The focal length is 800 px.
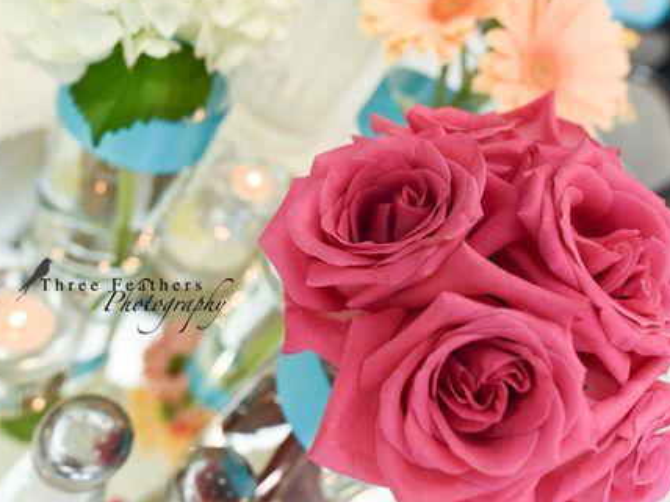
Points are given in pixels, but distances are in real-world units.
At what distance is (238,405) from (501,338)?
1.07 feet

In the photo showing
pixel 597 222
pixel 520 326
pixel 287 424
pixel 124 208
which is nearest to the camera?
pixel 520 326

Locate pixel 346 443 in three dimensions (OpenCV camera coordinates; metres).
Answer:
(0.01, 0.08, 0.34)

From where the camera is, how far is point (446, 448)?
325 millimetres

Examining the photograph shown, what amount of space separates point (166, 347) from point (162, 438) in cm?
8

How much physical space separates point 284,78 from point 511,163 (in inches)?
21.1

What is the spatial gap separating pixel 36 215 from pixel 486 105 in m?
0.40

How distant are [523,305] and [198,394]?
16.3 inches

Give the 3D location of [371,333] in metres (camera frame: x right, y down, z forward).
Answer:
(0.02, 0.04, 0.34)

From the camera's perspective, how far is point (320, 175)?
0.36m

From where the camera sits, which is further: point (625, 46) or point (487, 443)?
point (625, 46)

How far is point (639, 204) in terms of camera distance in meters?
0.36

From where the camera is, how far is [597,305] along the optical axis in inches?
12.9

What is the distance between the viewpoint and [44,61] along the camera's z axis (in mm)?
507

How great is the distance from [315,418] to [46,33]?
0.92ft

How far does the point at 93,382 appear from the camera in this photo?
666 millimetres

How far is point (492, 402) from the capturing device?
332 mm

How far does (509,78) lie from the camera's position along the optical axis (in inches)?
20.9

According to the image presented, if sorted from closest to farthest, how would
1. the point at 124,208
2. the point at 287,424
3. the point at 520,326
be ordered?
the point at 520,326
the point at 287,424
the point at 124,208

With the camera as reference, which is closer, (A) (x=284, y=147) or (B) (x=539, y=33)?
(B) (x=539, y=33)

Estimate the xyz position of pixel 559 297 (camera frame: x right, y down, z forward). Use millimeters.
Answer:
(91, 19, 323)

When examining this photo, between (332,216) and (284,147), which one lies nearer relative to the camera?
(332,216)

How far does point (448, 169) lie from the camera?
348mm
